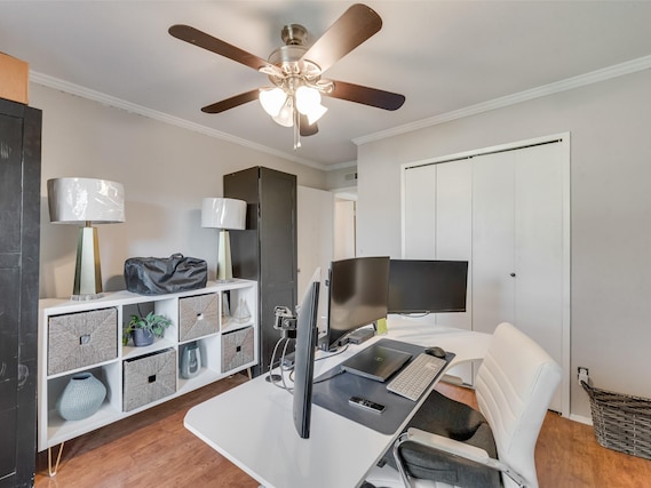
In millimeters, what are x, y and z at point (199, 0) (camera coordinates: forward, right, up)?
(1378, -607, 1168)

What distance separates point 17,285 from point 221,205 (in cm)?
144

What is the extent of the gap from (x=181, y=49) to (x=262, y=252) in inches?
66.3

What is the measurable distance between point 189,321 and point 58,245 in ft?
3.46

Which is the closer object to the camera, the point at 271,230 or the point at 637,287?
the point at 637,287

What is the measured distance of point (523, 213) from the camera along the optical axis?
2.44 metres

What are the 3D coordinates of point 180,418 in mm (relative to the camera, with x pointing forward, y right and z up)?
(2152, -1095, -1311)

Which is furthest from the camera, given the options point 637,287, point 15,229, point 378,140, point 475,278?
point 378,140

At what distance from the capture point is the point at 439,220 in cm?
284

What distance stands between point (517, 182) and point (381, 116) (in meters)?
1.28

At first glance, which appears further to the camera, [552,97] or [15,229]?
[552,97]

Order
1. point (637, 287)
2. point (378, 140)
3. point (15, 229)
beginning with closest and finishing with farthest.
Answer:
point (15, 229) < point (637, 287) < point (378, 140)

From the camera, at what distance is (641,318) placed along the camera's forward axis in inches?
79.9

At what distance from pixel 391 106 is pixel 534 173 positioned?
4.88 feet

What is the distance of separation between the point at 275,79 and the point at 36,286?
1.65 meters

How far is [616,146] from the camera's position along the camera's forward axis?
212cm

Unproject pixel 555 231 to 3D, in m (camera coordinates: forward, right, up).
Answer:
(2.31, 1.74, 0.10)

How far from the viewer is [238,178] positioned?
9.80ft

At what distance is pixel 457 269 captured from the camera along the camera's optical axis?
73.6 inches

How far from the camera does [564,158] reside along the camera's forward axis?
2281 mm

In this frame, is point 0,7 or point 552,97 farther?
point 552,97

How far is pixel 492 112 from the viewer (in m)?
2.59

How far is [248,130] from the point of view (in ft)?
9.85
